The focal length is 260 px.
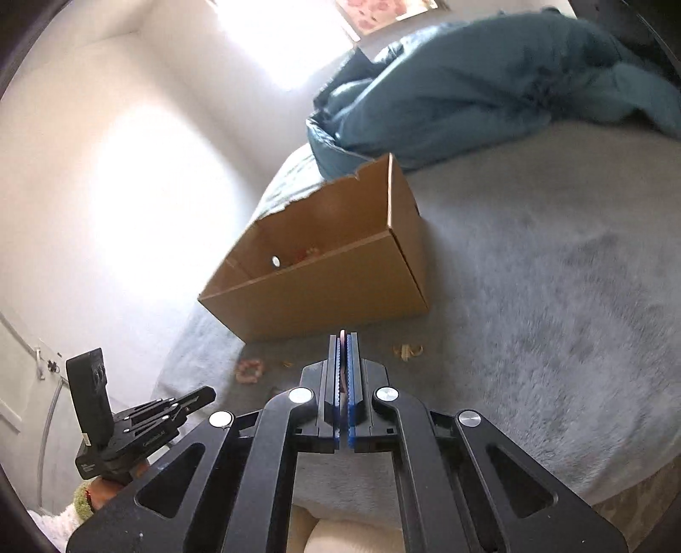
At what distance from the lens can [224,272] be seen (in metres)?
0.400

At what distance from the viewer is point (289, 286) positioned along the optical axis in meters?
0.276

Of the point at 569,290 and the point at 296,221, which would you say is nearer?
the point at 569,290

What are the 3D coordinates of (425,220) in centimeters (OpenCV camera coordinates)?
(12.3, -9.8, 39.5)

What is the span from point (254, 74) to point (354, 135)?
174.5 cm

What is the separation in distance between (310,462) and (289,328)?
0.180 m

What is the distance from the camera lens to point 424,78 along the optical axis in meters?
0.402

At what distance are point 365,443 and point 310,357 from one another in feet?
0.846

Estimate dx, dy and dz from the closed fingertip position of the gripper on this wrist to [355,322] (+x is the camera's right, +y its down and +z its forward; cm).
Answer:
(0.8, 1.1, 17.9)

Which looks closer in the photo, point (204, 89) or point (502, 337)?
point (502, 337)

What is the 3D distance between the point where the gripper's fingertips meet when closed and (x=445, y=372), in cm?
12.6

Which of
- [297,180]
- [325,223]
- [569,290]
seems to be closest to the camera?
[569,290]

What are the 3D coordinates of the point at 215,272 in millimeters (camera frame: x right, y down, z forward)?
(-212, -16, 384)

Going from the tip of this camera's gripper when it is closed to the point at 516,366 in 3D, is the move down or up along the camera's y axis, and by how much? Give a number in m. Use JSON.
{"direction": "down", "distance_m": 0.033}

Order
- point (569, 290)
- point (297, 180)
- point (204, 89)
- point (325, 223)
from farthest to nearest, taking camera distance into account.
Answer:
point (204, 89) → point (297, 180) → point (325, 223) → point (569, 290)

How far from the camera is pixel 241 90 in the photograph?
1593 mm

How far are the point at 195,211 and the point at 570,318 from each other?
1922 mm

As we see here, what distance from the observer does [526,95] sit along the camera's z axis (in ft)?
1.226

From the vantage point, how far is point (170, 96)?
4.483 feet

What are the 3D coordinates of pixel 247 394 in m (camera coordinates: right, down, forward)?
(-0.137, 0.154, 0.318)

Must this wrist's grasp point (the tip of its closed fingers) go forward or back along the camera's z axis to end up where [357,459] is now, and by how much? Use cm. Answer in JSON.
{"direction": "forward", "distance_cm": 6.2}

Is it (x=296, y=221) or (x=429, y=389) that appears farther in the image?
(x=296, y=221)

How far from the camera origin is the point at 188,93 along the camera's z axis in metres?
1.530

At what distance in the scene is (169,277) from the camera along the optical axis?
128.7cm

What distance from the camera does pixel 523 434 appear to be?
5.29 inches

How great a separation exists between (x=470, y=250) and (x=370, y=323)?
152 millimetres

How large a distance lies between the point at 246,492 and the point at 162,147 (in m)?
2.086
